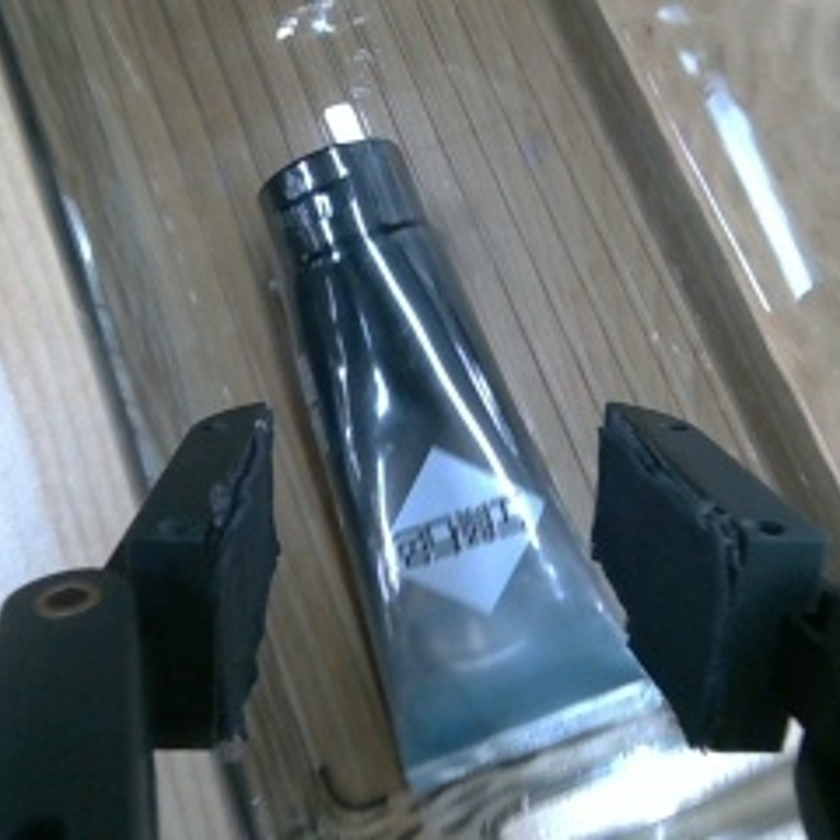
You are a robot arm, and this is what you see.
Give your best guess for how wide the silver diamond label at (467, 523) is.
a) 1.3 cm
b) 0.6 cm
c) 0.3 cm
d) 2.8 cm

d

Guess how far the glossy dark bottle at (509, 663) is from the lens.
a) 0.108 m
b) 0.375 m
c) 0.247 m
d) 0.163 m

d

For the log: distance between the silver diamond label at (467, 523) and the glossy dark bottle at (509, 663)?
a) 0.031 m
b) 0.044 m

a

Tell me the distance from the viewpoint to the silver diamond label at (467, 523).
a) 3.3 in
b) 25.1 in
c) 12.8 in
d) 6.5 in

d

